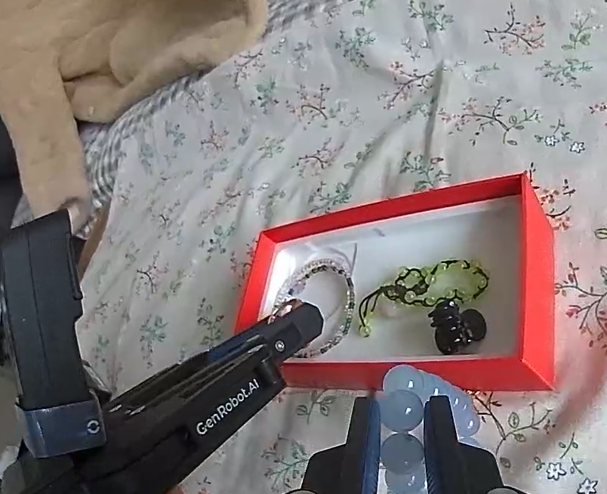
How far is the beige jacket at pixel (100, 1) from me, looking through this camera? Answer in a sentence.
From where the picture was taken, the beige jacket at pixel (100, 1) is about 89.1 cm away.
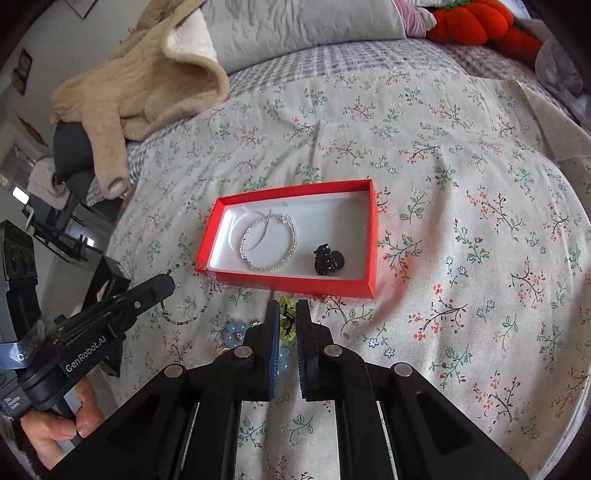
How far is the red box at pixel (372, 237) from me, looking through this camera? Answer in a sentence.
From where the picture was taken, the red box at pixel (372, 237) is about 16.8 cm away.
